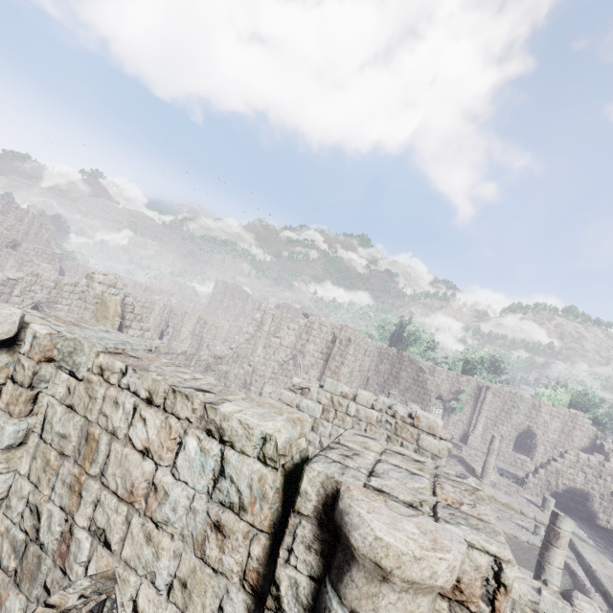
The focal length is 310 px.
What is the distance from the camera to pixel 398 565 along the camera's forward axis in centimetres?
154

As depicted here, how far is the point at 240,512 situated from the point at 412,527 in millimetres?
1475

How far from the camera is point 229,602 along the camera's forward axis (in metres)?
2.45

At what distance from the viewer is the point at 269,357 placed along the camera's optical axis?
21.5 metres

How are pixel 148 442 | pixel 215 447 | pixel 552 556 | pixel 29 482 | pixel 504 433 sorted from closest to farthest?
pixel 215 447 → pixel 148 442 → pixel 29 482 → pixel 552 556 → pixel 504 433

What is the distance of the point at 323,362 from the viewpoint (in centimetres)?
1988

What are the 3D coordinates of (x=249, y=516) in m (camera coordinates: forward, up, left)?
(2.50, -1.71, 0.46)

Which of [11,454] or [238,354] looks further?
[238,354]

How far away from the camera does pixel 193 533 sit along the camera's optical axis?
2660mm

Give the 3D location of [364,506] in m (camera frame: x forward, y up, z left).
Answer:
(1.79, -1.17, -0.34)

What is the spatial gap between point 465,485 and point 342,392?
6628 mm

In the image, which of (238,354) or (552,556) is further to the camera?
(238,354)

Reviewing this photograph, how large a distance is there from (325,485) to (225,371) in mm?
21942

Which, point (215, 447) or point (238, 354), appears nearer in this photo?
point (215, 447)

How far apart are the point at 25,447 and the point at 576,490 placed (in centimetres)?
2982

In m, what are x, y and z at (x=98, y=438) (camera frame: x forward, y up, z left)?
(3.27, -1.40, 2.22)

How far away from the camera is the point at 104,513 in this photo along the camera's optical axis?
121 inches

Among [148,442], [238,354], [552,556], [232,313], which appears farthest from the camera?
[232,313]

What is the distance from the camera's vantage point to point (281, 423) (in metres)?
2.66

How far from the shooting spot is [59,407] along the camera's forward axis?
140 inches

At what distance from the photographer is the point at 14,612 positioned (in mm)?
3256

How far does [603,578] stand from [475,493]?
17.2m

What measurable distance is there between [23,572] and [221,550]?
2621mm
